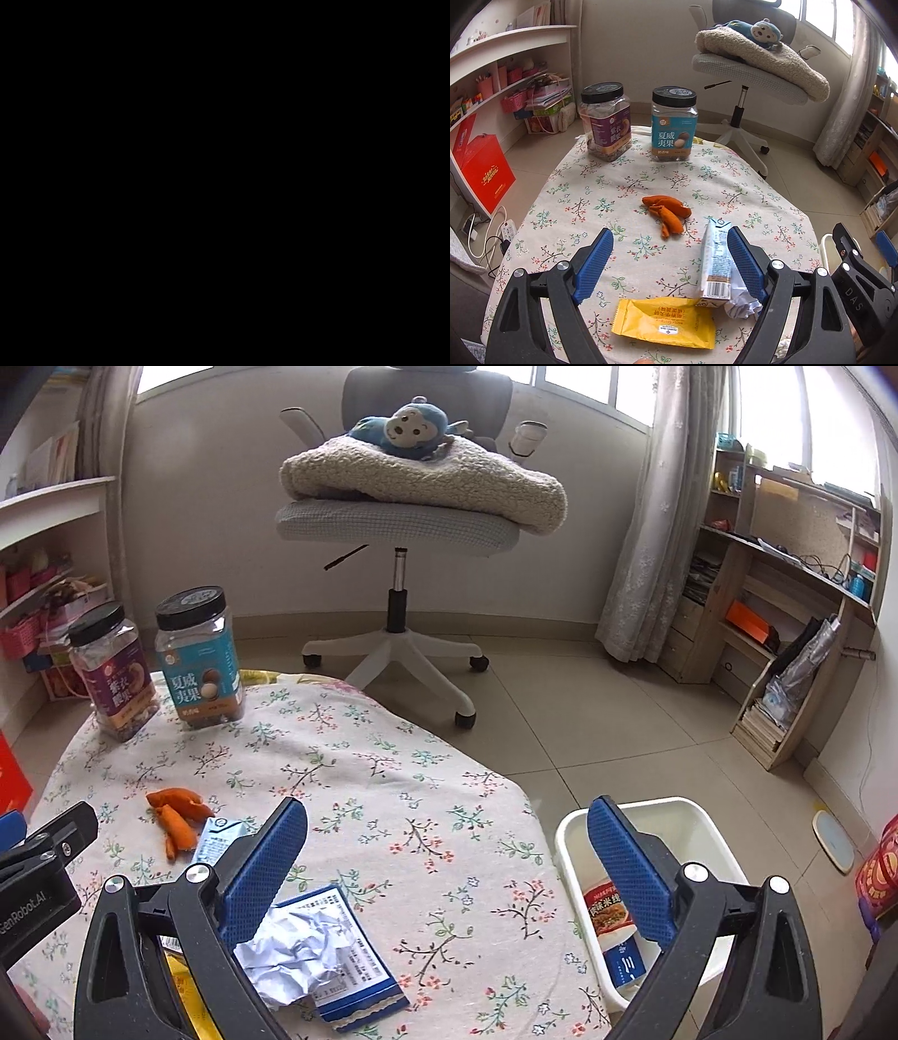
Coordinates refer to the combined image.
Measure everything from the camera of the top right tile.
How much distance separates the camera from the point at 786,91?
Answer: 44.0 centimeters
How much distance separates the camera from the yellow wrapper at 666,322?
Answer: 16.9 centimeters
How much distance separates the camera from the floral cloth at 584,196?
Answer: 31.1 centimeters
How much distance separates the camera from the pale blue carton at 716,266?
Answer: 18.2 centimeters
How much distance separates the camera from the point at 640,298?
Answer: 19.6 centimeters
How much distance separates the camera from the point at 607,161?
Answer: 38.5 centimeters
